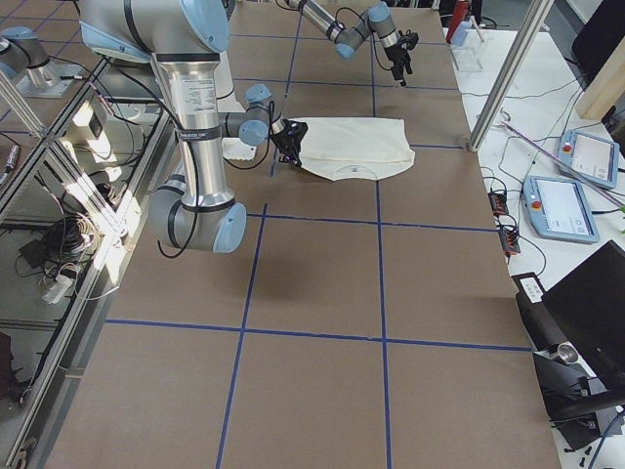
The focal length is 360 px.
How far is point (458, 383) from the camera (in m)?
0.940
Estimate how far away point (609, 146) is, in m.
1.568
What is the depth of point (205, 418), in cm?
89.3
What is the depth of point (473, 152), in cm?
141.6
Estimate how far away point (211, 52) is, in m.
0.653
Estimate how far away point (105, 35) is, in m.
0.632
